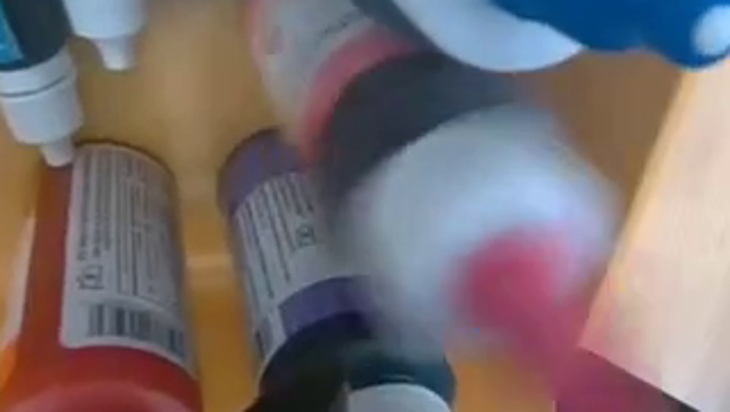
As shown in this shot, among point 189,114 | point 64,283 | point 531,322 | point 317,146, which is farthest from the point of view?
point 189,114

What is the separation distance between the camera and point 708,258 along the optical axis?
247 mm

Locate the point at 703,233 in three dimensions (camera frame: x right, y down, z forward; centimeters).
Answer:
(11.1, 0.9, 24.0)

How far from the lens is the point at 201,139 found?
0.174 m

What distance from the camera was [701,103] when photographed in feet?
0.685

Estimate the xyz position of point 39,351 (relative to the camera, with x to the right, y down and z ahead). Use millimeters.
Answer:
(-52, 23, 116)

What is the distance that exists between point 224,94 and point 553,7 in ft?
0.372

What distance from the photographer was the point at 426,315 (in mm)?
84

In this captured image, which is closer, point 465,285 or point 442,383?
point 465,285

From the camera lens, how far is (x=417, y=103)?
9.0 centimetres

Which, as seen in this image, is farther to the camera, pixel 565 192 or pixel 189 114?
pixel 189 114

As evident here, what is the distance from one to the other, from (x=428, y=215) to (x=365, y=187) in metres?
0.010

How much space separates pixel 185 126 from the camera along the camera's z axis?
0.171 m

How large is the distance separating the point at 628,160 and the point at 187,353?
81mm

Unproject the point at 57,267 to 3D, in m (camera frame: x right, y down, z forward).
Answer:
(-0.055, 0.011, 0.131)

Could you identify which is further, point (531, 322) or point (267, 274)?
point (267, 274)

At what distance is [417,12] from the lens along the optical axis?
80mm

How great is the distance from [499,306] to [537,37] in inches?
1.17

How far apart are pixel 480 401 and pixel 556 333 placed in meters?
0.083

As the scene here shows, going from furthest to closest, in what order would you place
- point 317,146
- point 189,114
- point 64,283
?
point 189,114 → point 64,283 → point 317,146

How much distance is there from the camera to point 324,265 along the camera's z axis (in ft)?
0.427

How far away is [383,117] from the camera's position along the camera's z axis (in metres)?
0.091
